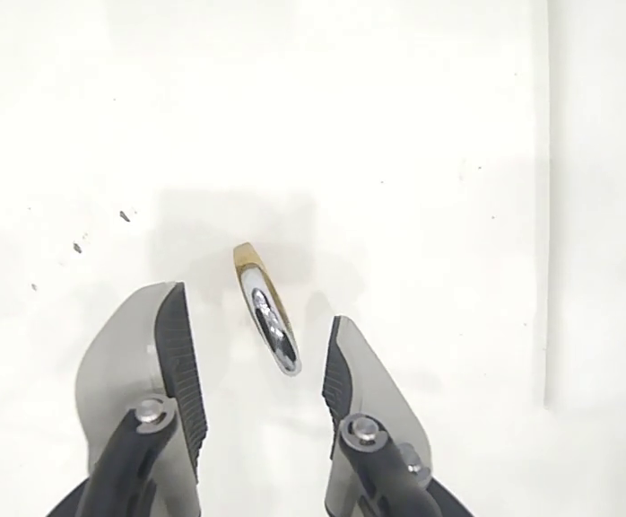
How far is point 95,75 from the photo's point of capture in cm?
16.0

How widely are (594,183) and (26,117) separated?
231 mm

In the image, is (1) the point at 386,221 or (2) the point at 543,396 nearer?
(1) the point at 386,221

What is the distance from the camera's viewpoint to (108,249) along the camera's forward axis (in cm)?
16.9

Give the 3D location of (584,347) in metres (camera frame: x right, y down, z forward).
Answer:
(0.129, 0.042, 0.209)

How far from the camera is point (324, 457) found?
0.652 feet

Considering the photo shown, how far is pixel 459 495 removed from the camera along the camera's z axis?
0.703ft

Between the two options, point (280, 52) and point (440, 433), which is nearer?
point (280, 52)

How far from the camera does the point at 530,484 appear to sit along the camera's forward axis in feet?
0.72

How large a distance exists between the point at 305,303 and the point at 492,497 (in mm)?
149

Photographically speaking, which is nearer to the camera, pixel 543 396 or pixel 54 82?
pixel 54 82

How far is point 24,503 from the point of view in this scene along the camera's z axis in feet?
0.59

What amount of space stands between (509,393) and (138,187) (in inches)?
7.58

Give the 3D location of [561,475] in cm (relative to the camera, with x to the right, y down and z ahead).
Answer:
(13.3, 11.4, 22.1)

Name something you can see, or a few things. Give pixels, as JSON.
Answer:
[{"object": "small brass padlock", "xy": [270, 311]}]

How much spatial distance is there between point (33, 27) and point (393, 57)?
0.13 m

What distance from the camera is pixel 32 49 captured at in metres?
0.15

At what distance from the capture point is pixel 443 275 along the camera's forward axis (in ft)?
0.63
